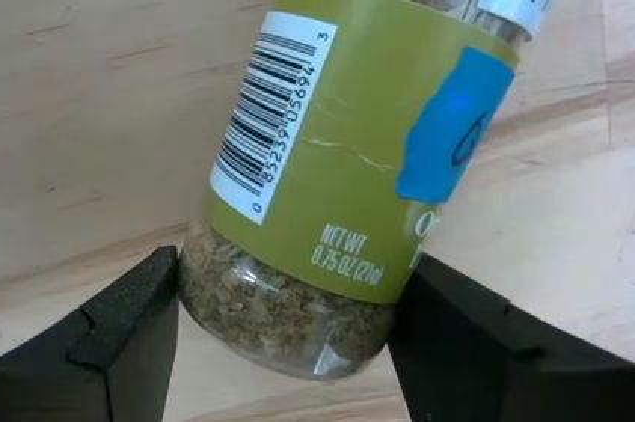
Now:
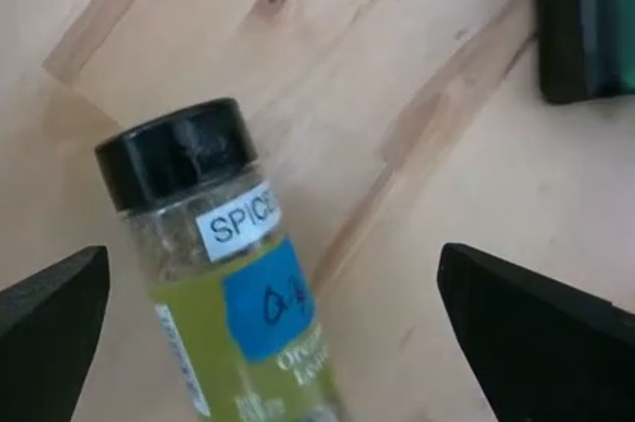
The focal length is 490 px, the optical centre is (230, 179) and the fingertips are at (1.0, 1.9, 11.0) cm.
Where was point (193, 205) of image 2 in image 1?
out of view
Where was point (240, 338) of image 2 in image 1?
[412, 150]
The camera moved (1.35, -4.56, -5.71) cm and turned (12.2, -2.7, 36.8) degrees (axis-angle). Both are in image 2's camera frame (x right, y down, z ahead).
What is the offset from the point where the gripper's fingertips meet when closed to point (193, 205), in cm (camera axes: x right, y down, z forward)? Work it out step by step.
Match in image 1: out of view, so can't triangulate
Estimated depth: about 12.4 cm
Right of the camera = (x - centre x) * depth / focal length = (193 - 230) * 12.4 / 490 = -0.9 cm
Down from the camera = (y - centre y) * depth / focal length = (205 - 179) * 12.4 / 490 = 0.7 cm
Offset = (right, down, depth) - fingertips = (-0.9, 0.7, 12.4) - (1.0, 1.9, 11.0) = (-1.9, -1.2, 1.4) cm
Between the fingers? no
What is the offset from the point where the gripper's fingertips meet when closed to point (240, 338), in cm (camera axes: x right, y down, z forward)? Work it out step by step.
Match in image 1: (412, 150)
Lens distortion: small
Corrected for the turn = (412, 150) rotated by (-12.2, 2.7, -36.8) degrees = (413, 137)
Parallax in y = 137 - 338 = -201 px
Pixels from centre = 137 - 179 = -42 px
Depth = (focal length * move down - pixels from centre * move ahead) / parallax = (490 * (-4.56) - (-42) * (-5.71)) / (-201) = (-2234.4 - 239.82) / (-201) = -2474.22 / (-201) = 12.3 cm
Right of the camera = (x - centre x) * depth / focal length = (240 - 230) * 12.3 / 490 = 0.3 cm
Down from the camera = (y - centre y) * depth / focal length = (338 - 179) * 12.3 / 490 = 4.0 cm
Offset = (right, down, depth) - fingertips = (0.3, 4.0, 12.3) - (1.0, 1.9, 11.0) = (-0.7, 2.1, 1.3) cm
Between the fingers? no
